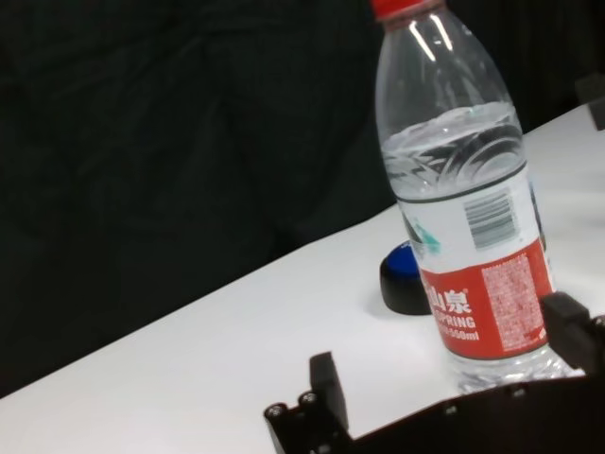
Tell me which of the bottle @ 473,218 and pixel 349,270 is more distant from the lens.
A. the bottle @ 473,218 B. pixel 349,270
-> B. pixel 349,270
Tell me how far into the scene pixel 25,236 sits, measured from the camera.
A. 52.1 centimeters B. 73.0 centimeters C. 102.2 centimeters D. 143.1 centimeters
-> A. 52.1 centimeters
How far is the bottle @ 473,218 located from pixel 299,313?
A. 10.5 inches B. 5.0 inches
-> A. 10.5 inches
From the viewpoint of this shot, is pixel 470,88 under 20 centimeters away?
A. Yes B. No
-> B. No
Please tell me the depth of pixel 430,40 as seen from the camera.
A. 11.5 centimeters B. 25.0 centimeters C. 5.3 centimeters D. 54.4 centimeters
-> B. 25.0 centimeters
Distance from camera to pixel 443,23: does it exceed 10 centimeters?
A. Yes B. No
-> A. Yes
